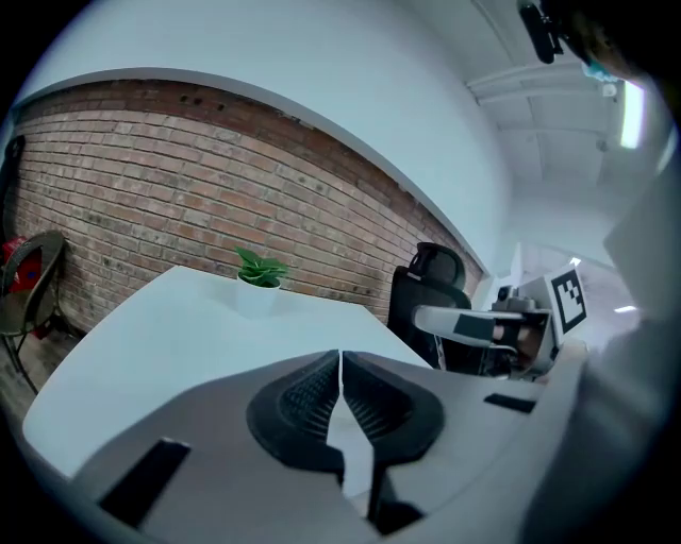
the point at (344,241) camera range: 82.0 cm
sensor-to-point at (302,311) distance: 51.4 cm
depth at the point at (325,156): 64.6 cm
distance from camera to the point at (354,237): 83.8 cm
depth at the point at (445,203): 88.8 cm
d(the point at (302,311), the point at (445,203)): 105.7 cm
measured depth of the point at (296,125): 54.8 cm
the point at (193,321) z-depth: 26.2 cm
